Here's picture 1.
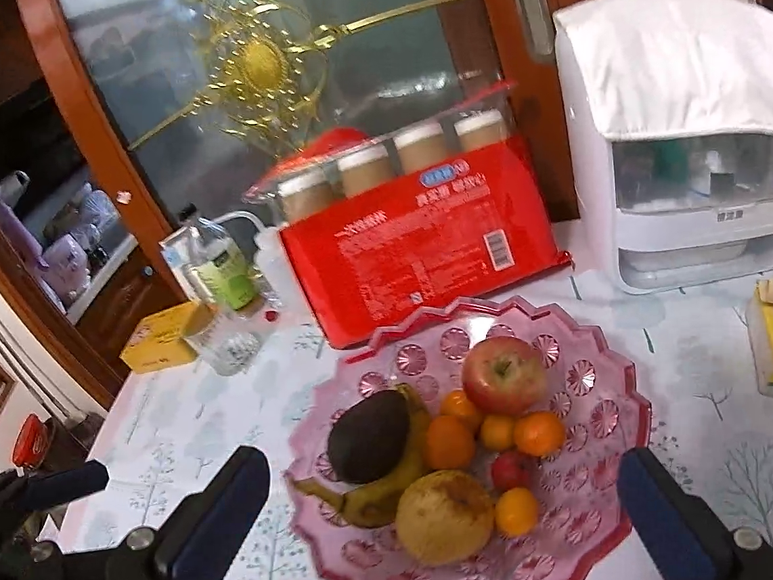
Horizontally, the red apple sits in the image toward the right.
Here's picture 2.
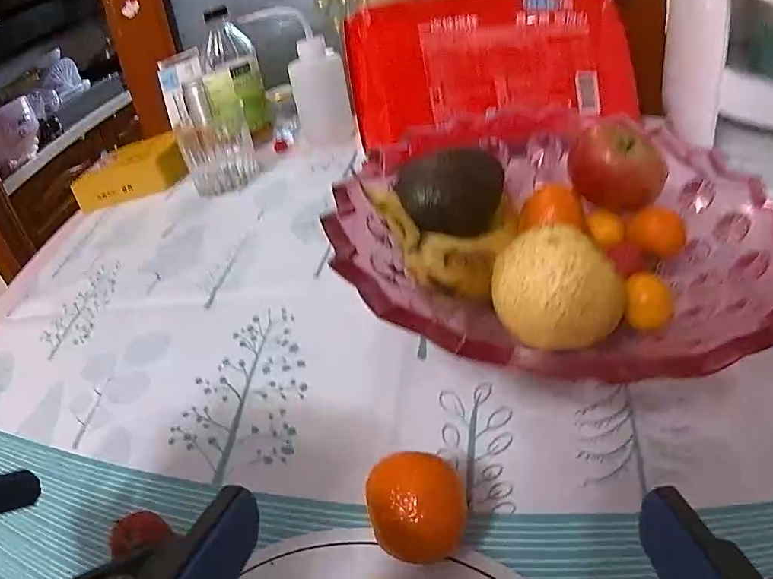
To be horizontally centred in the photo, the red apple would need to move left.
